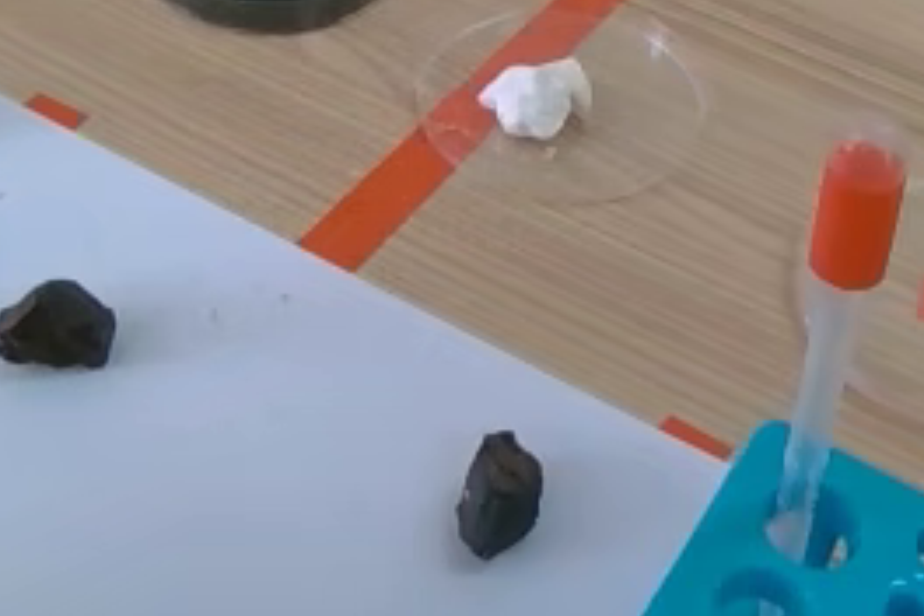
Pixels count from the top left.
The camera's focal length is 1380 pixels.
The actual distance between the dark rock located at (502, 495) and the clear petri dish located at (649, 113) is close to 16.3 centimetres.
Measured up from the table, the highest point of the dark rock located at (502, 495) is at 2.2 centimetres.
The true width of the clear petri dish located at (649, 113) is 9.2 centimetres.
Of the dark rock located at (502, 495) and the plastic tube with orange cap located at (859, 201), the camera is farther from the dark rock.
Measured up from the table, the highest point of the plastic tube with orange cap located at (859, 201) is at 15.7 centimetres.
